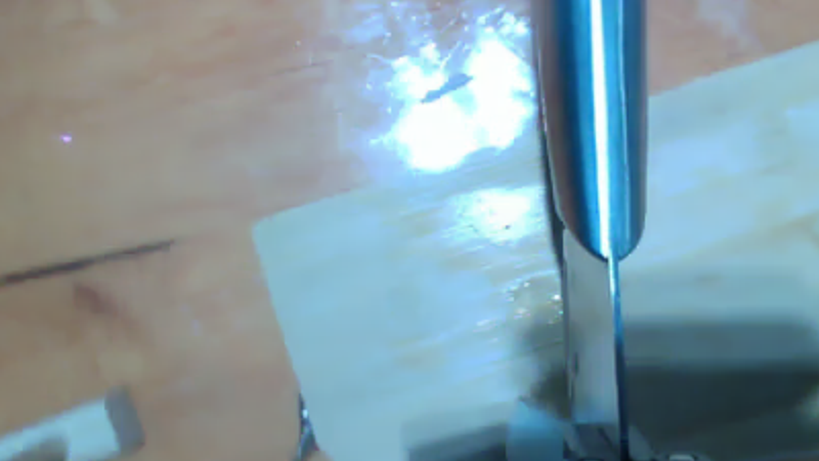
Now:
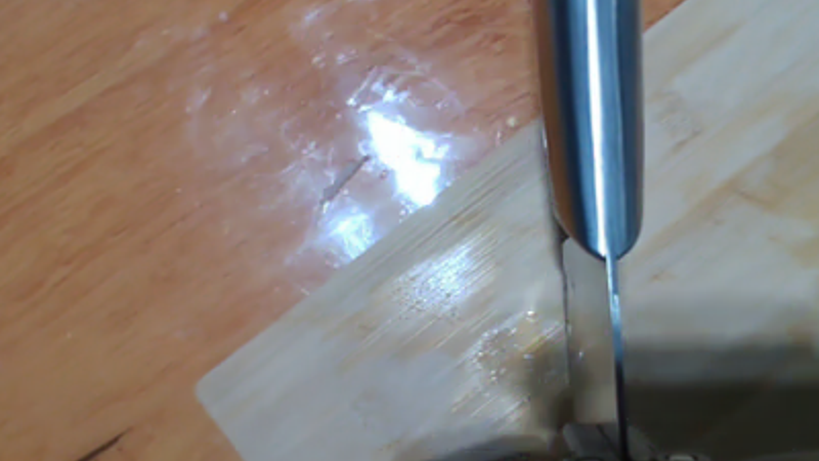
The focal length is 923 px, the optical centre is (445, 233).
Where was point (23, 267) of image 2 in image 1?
[137, 60]
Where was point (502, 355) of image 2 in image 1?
[535, 298]
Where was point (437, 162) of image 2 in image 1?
[534, 104]
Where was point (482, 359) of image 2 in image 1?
[516, 295]
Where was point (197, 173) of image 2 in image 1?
[321, 33]
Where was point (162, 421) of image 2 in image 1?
[212, 243]
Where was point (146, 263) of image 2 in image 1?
[246, 98]
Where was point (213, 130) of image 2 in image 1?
[349, 0]
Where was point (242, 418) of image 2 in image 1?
[285, 266]
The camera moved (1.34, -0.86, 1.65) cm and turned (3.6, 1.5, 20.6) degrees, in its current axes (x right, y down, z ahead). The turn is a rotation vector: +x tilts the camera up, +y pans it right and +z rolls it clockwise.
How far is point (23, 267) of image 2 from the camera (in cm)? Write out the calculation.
Match in image 1: (137, 60)
Lens distortion: small
Without the rotation = (137, 60) rotated by (-3.6, -1.5, -20.6) degrees = (81, 240)
Shift in x = 81 - 23 = 58 px
Pixels from centre = 81 - 445 = -364 px
Depth = (focal length * move right - pixels from centre * move ahead) / shift = (923 * 1.34 - (-364) * 1.65) / 58 = (1236.82 - (-600.6)) / 58 = 1837.42 / 58 = 31.7 cm
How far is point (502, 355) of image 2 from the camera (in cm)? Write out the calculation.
Match in image 1: (535, 298)
Lens distortion: small
Without the rotation = (535, 298) rotated by (-3.6, -1.5, -20.6) degrees = (539, 323)
Shift in x = 539 - 502 = 37 px
Pixels from centre = 539 - 445 = 94 px
Depth = (focal length * move right - pixels from centre * move ahead) / shift = (923 * 1.34 - 94 * 1.65) / 37 = (1236.82 - 155.1) / 37 = 1081.72 / 37 = 29.2 cm
